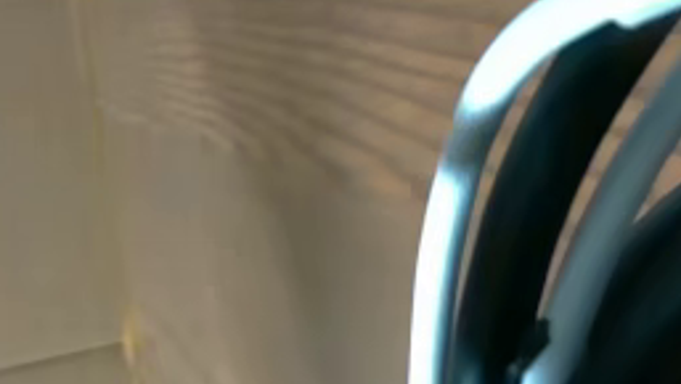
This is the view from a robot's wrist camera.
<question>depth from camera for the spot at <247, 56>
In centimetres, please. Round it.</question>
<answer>49 centimetres or so.</answer>
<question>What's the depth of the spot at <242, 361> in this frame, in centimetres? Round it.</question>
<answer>Its depth is about 60 centimetres.</answer>
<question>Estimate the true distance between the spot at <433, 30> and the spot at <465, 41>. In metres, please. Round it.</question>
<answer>About 0.02 metres apart.</answer>
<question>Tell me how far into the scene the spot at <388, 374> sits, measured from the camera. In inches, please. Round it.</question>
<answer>Somewhere near 15 inches.</answer>
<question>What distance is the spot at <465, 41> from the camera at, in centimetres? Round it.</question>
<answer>Estimated at 29 centimetres.</answer>
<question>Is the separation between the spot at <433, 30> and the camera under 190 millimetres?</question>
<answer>No</answer>
